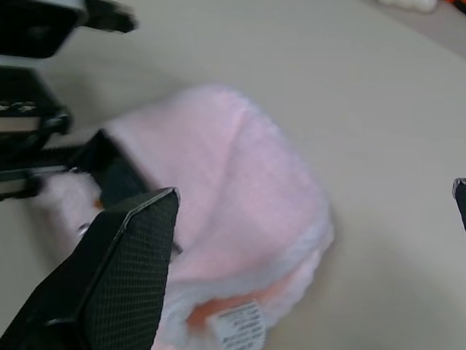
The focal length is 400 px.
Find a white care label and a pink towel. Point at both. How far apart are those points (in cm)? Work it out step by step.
White care label: at (240, 326), depth ≈ 16.9 cm
Pink towel: at (254, 234), depth ≈ 20.5 cm
Difference across the image ≈ 3.5 cm
Depth difference = 20.5 − 16.9 = 3.6 cm
Straight-line distance = √(difference across the image² + depth difference²) = √(3.5² + 3.6²) = 5.0 cm
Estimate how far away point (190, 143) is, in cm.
23.3
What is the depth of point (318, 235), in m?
0.21
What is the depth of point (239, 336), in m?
0.17
